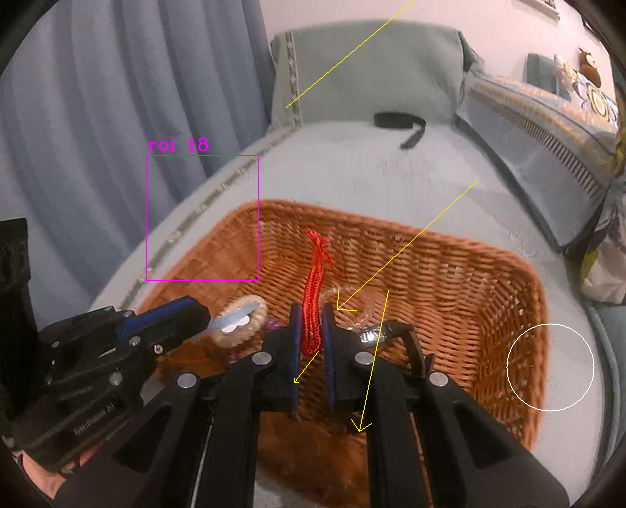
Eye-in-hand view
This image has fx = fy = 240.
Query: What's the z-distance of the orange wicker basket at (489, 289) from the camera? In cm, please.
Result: 15.6 cm.
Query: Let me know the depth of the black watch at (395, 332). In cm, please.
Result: 12.5 cm.
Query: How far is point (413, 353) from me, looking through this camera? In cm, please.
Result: 12.8 cm.
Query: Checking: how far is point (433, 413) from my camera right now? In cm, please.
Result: 5.3 cm.
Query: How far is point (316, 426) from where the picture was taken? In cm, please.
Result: 13.0 cm.
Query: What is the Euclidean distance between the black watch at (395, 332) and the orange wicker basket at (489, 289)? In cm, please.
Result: 10.3 cm.
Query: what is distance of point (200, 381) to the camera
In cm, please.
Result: 6.4 cm.
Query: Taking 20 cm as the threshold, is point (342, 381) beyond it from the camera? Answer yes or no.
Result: No.
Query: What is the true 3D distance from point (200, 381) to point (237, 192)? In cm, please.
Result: 42.7 cm.
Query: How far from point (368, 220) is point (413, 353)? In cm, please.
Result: 11.4 cm.
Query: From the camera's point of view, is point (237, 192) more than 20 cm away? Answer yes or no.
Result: Yes.
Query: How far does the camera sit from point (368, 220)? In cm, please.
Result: 19.8 cm.
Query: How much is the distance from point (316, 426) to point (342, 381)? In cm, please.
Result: 9.2 cm.
